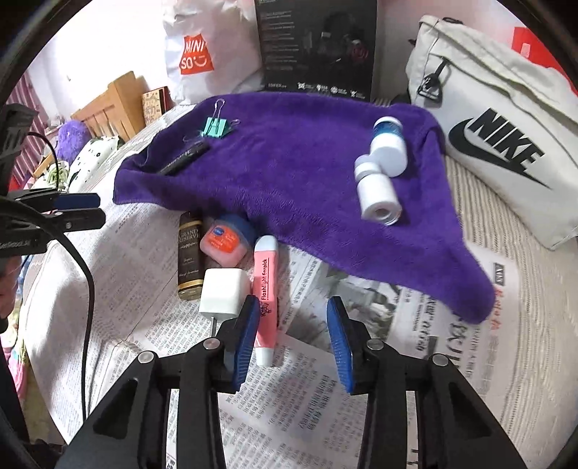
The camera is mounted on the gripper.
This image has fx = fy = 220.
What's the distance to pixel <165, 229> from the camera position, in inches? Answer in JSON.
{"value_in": 7.3}
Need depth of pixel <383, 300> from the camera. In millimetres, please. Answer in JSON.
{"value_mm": 136}
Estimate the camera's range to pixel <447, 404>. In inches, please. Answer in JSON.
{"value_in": 1.6}
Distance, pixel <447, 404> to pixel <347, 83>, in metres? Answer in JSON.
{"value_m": 0.413}
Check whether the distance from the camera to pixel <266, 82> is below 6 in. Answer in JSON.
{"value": false}
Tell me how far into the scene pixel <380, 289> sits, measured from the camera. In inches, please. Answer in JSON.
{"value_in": 5.5}
